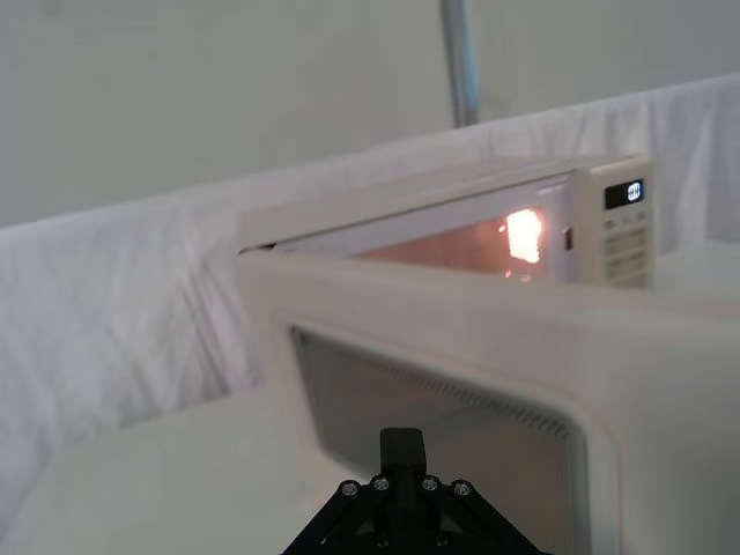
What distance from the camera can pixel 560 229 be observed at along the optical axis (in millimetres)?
456

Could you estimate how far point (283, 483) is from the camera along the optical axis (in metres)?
0.49

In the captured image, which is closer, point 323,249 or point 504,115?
point 323,249

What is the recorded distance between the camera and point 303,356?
36.5 centimetres

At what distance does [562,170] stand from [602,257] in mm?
100

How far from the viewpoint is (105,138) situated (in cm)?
85.1

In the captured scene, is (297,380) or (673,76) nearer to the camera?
(297,380)

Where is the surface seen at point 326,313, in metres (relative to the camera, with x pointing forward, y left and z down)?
(0.304, 0.031, 0.023)

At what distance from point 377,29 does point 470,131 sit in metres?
0.34

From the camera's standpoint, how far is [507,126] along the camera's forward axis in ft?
2.62

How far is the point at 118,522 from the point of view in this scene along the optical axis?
0.48 metres

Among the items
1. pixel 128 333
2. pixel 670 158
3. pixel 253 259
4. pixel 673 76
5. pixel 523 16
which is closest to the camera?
pixel 253 259

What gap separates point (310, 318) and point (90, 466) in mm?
461

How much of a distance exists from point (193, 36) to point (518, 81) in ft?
2.29

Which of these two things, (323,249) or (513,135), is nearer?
(323,249)

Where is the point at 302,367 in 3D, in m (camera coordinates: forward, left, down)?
(0.371, 0.058, 0.072)

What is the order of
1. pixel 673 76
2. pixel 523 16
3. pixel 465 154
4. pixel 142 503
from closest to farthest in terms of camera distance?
pixel 142 503, pixel 465 154, pixel 523 16, pixel 673 76

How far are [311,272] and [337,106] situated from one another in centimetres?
74.3

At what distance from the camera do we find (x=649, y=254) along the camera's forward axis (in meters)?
0.50

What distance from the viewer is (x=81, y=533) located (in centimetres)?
47.6

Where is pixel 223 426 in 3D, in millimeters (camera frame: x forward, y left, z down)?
(610, 200, 197)

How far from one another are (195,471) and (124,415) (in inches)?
9.79

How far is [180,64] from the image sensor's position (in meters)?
0.86
